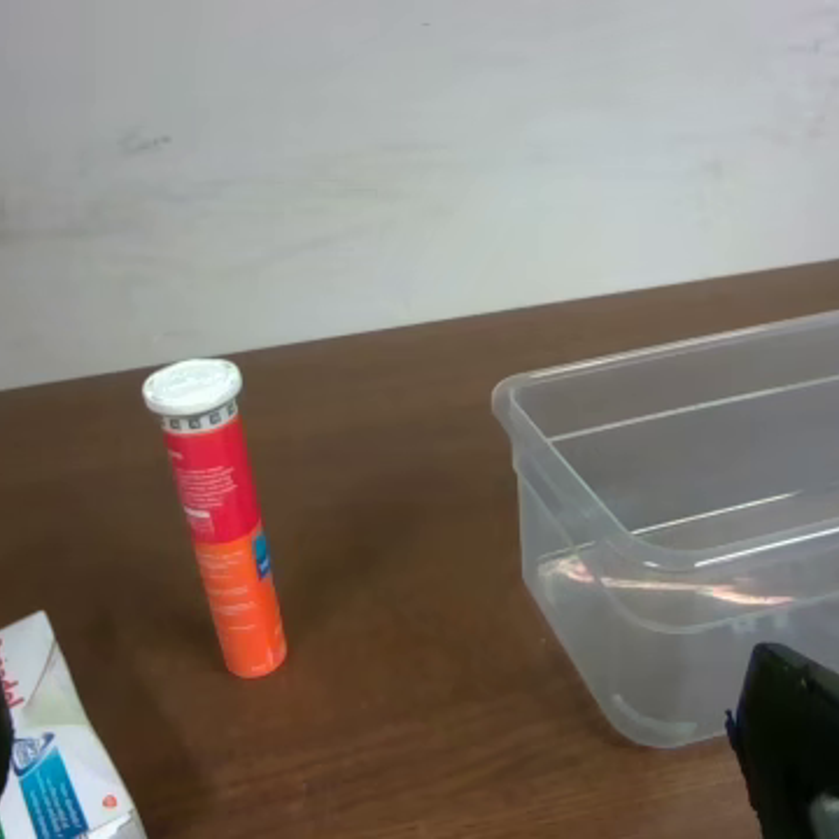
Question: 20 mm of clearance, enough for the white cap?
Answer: Nope

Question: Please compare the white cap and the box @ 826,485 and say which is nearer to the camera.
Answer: The white cap

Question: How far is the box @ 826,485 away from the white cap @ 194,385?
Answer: 329 mm

